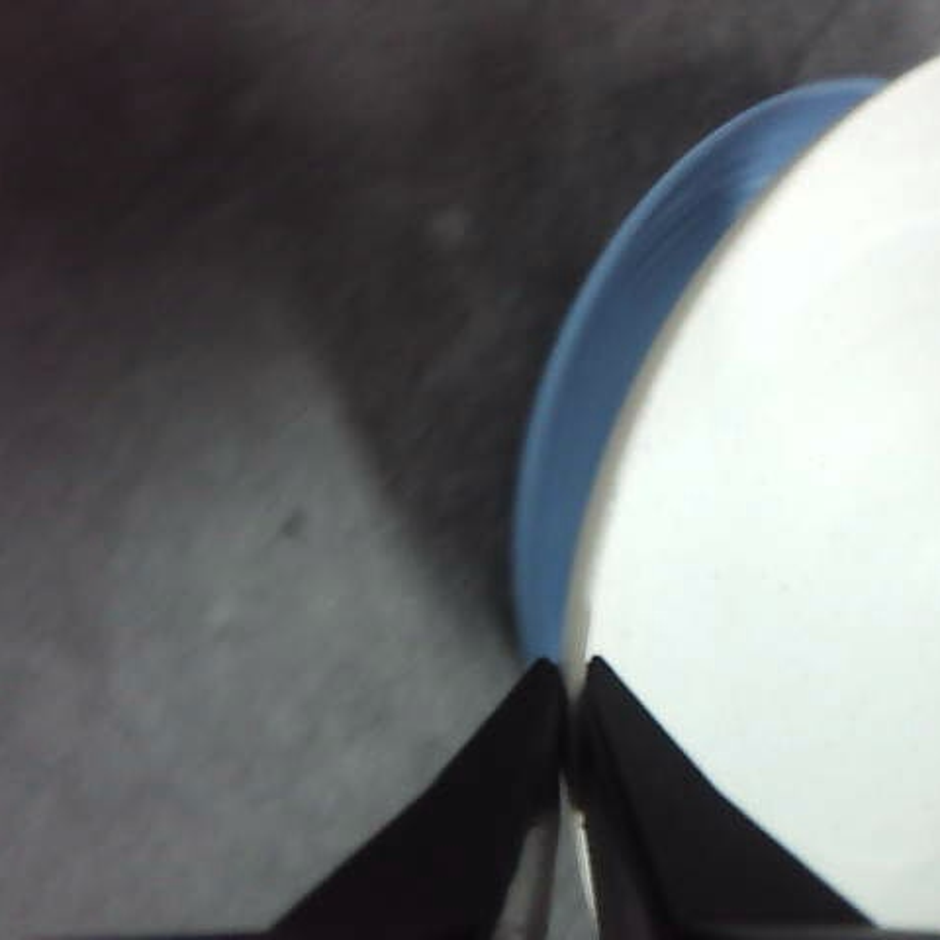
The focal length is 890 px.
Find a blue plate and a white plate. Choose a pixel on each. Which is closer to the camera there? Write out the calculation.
Blue plate: at (660, 245), depth ≈ 19.9 cm
White plate: at (882, 568), depth ≈ 17.6 cm
Depths: 17.6 < 19.9
Closer to the camera: white plate
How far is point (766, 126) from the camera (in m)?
0.202
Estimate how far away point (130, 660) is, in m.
0.173
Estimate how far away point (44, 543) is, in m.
0.163
